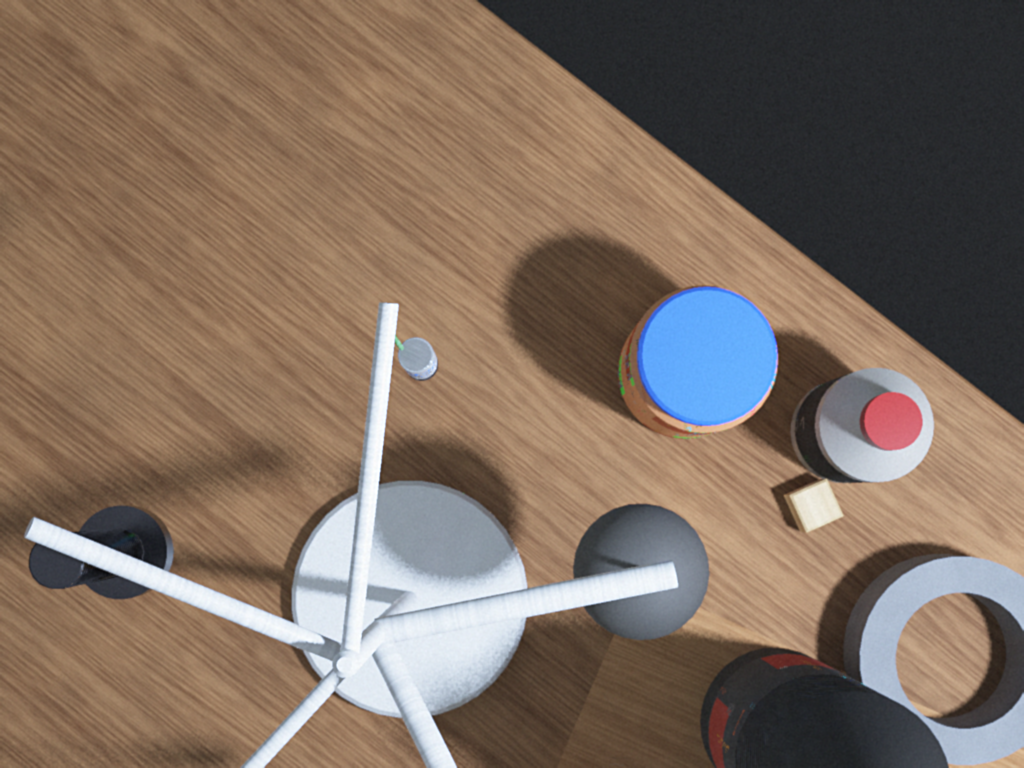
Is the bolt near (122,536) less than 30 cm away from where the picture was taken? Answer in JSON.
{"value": false}
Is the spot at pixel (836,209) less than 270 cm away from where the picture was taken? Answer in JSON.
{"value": true}
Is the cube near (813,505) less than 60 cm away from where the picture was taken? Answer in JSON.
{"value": false}
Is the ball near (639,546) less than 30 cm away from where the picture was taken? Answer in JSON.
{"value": false}
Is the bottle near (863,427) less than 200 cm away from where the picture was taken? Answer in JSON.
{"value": true}
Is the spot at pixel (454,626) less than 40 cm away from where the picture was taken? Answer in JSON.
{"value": false}
